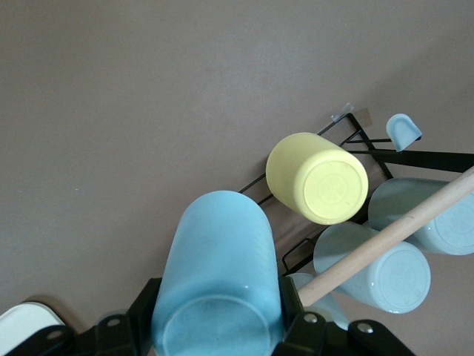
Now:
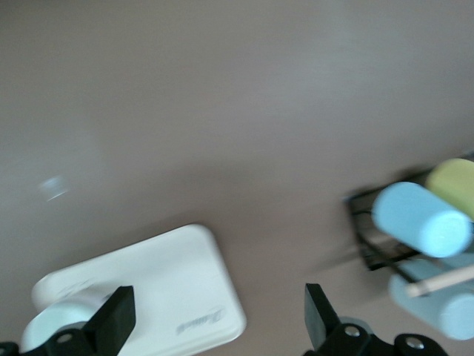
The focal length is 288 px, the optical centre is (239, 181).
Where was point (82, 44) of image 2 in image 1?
out of view
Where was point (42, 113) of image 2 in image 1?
out of view
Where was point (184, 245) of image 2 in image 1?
[27, 329]
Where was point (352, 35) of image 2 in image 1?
[137, 19]
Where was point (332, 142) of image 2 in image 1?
[162, 154]
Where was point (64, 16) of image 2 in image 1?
out of view
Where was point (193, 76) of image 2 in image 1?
out of view
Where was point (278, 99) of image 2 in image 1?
[75, 122]
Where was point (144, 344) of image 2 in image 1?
out of view
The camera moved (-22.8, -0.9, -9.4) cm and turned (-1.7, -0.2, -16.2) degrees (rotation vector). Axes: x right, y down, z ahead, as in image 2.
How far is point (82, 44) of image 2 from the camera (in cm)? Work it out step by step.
Same point in image 1: out of view, so can't triangulate
Estimated depth ≈ 42.0 cm
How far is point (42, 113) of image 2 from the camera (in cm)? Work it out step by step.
Same point in image 1: out of view, so can't triangulate
Estimated depth ≈ 43.6 cm
